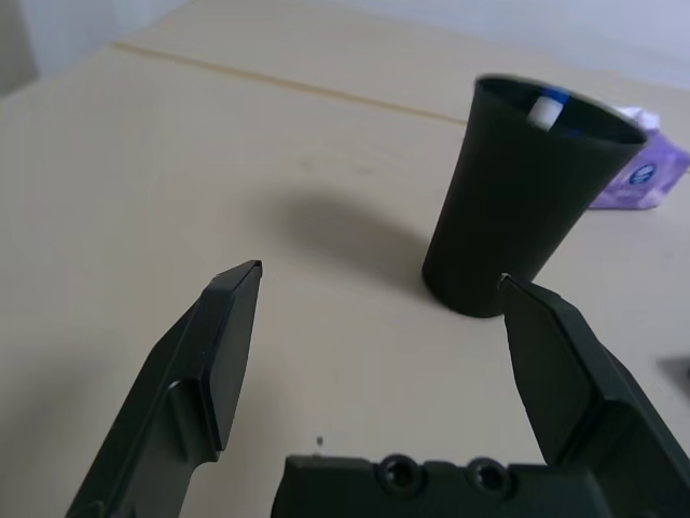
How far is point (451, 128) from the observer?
1.578 feet

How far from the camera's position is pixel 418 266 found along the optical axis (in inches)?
10.82

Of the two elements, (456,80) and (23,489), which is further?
(456,80)

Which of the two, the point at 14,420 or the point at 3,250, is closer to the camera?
the point at 14,420

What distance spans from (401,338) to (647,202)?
340 millimetres

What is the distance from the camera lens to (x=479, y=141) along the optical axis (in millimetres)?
189

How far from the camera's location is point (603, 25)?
100.6 centimetres

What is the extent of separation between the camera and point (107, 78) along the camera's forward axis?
397 mm

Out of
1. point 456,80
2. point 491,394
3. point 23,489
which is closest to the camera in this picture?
point 23,489

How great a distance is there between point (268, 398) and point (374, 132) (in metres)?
0.318

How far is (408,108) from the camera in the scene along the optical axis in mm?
504

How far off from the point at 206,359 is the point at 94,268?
0.557ft

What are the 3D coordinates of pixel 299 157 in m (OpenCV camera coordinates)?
(-0.038, -0.088, 0.355)

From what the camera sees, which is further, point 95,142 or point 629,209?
point 629,209

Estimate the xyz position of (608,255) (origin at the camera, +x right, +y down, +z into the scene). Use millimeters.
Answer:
(213, -6, 339)

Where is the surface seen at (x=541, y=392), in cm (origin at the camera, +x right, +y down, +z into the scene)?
(4.5, 3.0, 9.7)

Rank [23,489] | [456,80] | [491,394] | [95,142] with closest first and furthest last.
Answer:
[23,489], [491,394], [95,142], [456,80]

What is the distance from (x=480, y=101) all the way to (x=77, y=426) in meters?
0.208

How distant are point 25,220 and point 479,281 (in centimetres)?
25.0

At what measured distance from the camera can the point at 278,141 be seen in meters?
0.368

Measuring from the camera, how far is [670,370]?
0.248 meters

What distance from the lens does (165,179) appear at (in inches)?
11.38
